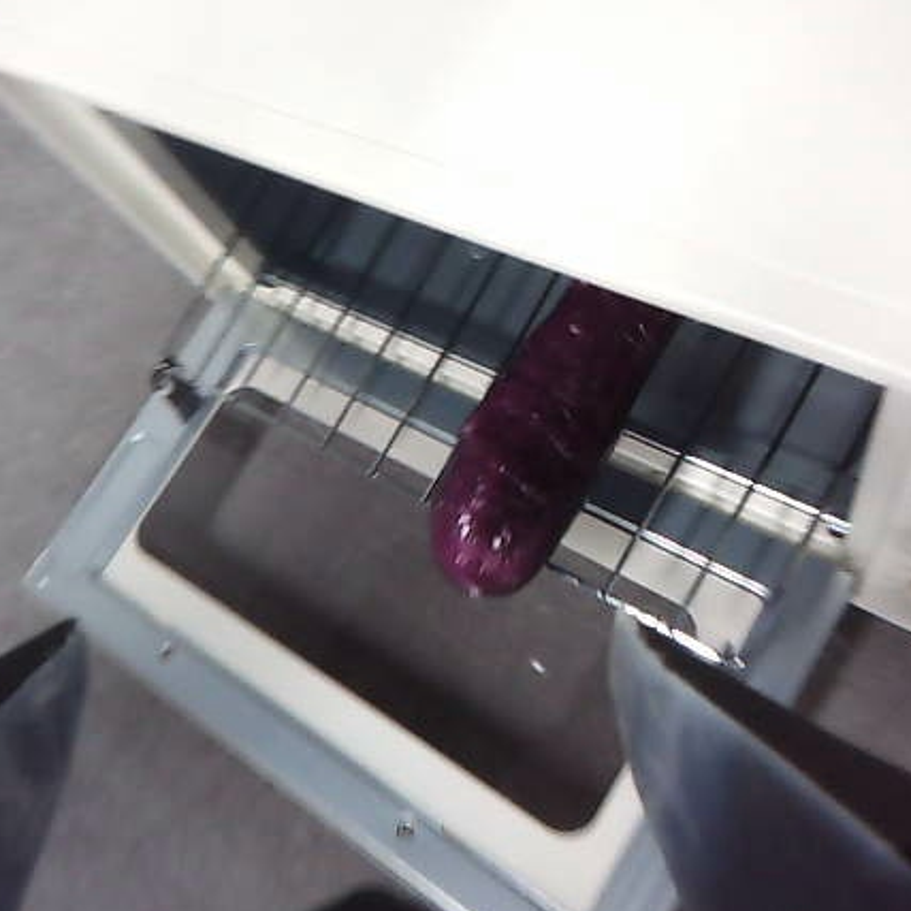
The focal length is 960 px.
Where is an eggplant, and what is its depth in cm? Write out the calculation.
Pixel: (538, 438)
Edges: (480, 405), (595, 467)
Size in pixels = √((595 − 480)² + (467 − 405)²) = 131 px
Real size ≈ 3.9 cm
Depth = focal length × real size / size in pixels = 960 × 3.9 / 131 = 28.6 cm
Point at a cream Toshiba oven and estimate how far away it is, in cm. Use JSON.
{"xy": [387, 150], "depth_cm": 22.3}
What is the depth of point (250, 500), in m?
0.45
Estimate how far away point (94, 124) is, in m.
0.34
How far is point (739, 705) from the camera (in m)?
0.10
